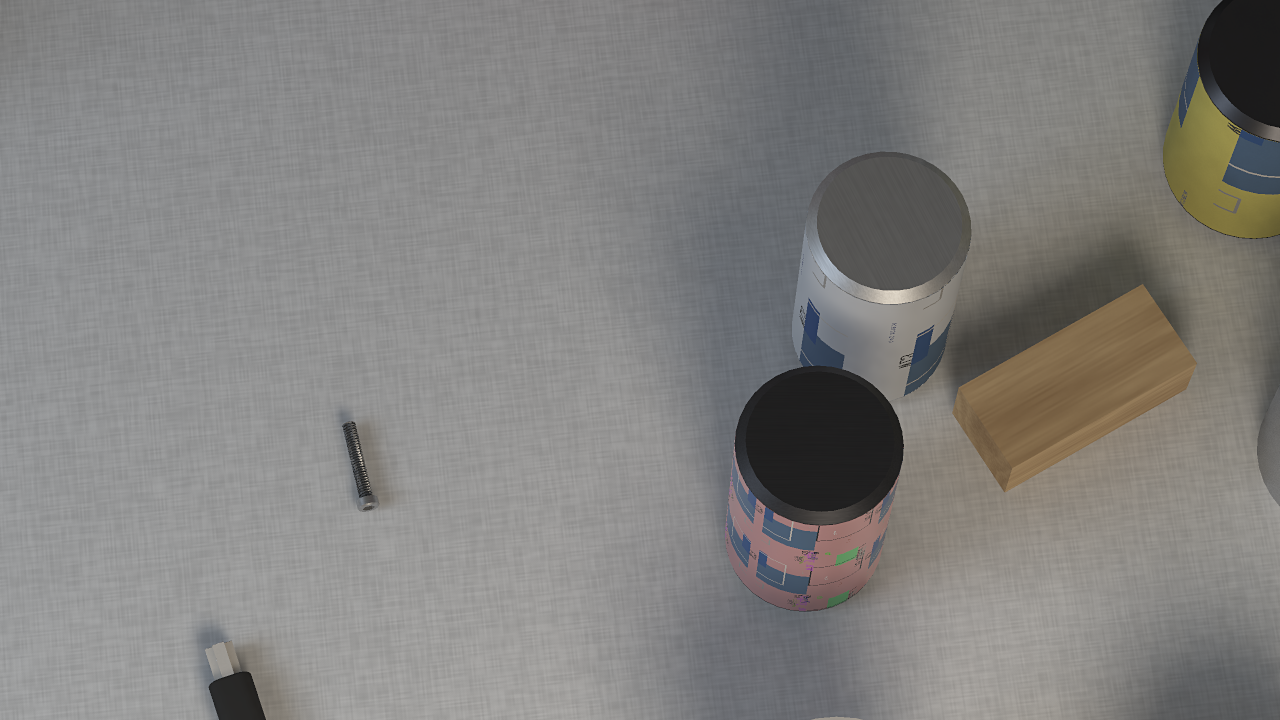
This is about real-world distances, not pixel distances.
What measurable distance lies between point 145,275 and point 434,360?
13.0cm

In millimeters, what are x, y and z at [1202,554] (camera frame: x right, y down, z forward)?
(236, 81, 1622)

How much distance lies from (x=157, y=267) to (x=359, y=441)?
120 millimetres

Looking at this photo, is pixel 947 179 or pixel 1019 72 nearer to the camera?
pixel 947 179

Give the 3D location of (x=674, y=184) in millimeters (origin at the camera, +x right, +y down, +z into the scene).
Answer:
(15, -76, 1679)

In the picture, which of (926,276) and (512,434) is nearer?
(926,276)

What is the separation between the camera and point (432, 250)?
1666 mm

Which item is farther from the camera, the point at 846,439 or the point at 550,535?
the point at 550,535

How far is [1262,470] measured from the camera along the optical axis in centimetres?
163.1

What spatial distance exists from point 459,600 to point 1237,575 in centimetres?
32.5

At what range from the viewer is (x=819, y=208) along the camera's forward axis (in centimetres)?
154.3

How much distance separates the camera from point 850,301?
5.055 ft

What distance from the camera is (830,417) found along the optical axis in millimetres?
1511

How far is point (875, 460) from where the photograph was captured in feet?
4.939

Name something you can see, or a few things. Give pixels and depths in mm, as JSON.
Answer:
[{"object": "plug", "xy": [232, 685], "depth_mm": 1581}, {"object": "bolt", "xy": [359, 469], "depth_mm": 1622}]

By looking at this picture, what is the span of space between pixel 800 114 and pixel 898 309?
0.179m

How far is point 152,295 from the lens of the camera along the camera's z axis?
5.436 feet

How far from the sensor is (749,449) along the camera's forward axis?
1.506 m
